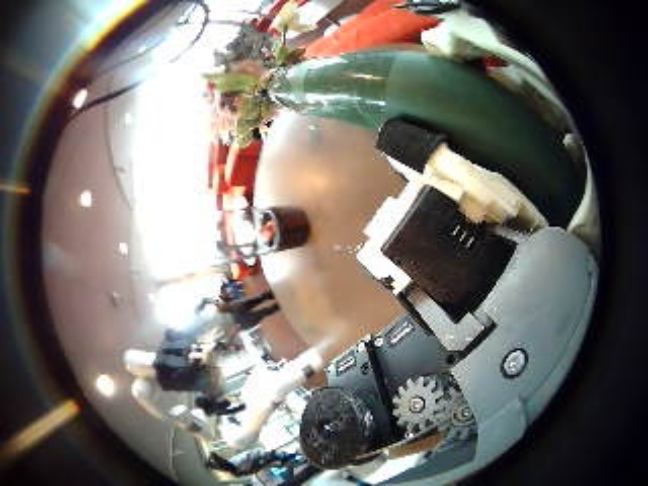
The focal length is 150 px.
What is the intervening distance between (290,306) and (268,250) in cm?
30.5

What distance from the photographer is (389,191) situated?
0.23 metres

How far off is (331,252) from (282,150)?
34.3 cm

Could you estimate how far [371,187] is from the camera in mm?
253

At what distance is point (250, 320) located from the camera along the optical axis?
60.60 inches

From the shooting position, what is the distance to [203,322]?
118.4 centimetres

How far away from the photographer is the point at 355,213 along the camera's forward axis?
0.29m

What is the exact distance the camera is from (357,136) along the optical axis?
0.817 ft

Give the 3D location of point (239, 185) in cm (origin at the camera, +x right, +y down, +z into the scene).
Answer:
(-95.7, -64.9, 165.4)

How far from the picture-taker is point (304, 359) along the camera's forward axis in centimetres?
48.2

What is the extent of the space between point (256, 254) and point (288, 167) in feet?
0.87

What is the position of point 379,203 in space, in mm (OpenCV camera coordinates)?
(101, -61, 247)

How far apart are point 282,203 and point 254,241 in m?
0.20

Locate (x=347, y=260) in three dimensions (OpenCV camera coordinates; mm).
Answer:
(58, 44, 319)

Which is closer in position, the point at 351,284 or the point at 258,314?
the point at 351,284

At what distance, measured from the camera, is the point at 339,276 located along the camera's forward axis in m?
0.34

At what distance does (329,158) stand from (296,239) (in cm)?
20.4

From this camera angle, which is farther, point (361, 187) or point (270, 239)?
point (270, 239)

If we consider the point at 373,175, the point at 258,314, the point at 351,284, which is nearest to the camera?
the point at 373,175

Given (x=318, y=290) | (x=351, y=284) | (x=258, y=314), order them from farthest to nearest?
(x=258, y=314) > (x=318, y=290) > (x=351, y=284)

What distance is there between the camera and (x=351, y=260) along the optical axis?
1.023 feet

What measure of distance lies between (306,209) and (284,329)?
283.9 cm

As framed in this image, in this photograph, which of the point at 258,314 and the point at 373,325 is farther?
the point at 258,314
